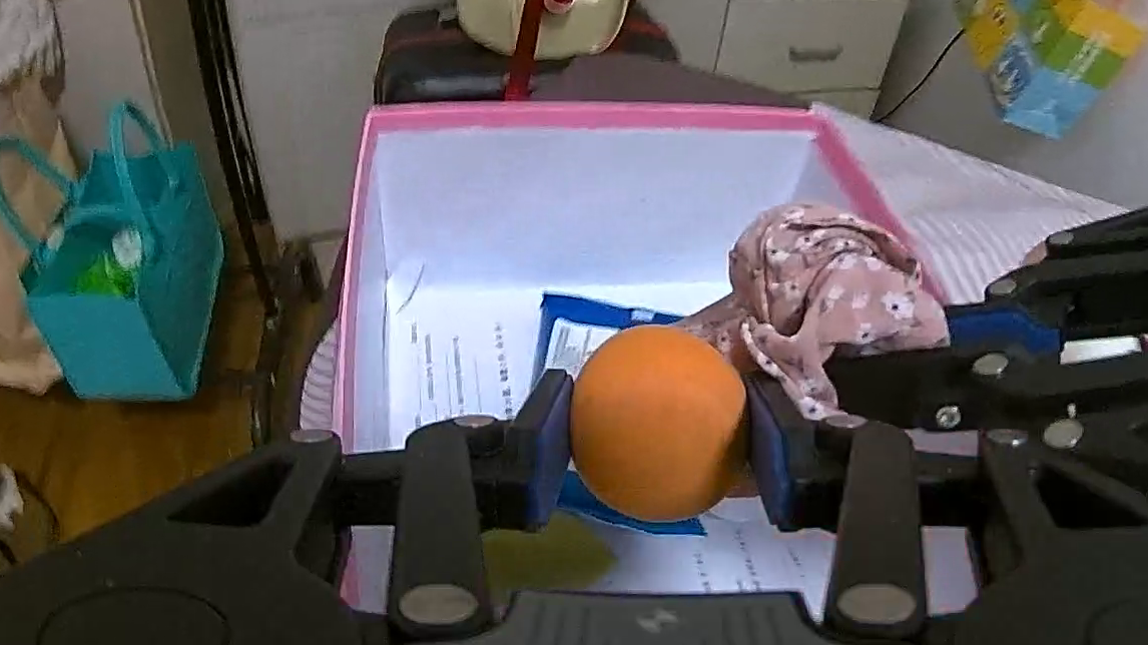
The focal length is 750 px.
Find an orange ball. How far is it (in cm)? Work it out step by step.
Pixel: (657, 407)
Edges: (657, 327), (657, 521)
Size in the image = 521 - 327 = 194 px
Physical size ≈ 3.7 cm
Distance from the camera = focal length * physical size / size in the image = 750 * 3.7 / 194 = 14.3 cm
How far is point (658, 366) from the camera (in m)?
0.14
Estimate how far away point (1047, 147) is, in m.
0.91
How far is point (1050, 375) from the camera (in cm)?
11.8
